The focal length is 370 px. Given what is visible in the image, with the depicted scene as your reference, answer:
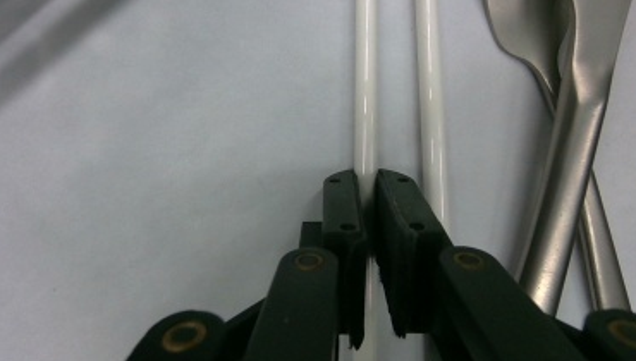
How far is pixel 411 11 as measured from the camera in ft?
0.330

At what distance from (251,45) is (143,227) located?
0.059 metres

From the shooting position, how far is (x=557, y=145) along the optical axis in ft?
0.318

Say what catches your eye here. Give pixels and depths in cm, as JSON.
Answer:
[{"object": "steel fork", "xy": [573, 98], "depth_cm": 9.4}]

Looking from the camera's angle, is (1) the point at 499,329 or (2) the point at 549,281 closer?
(1) the point at 499,329

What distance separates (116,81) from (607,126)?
0.141 meters

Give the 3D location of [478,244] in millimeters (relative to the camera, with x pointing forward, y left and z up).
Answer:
(111, -49, -19)

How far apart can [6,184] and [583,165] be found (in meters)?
0.155

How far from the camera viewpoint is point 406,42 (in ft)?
0.333

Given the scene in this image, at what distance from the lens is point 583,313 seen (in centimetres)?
11.3

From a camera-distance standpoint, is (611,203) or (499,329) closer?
(499,329)

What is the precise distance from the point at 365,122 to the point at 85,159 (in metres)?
0.077

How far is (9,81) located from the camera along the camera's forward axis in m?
0.100

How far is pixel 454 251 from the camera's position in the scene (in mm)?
68

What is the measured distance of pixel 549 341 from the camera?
0.157ft

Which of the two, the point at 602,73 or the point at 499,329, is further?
the point at 602,73

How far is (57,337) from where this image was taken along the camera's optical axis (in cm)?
11.0

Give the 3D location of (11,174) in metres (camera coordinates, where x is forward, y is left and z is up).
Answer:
(0.103, 0.082, 0.002)
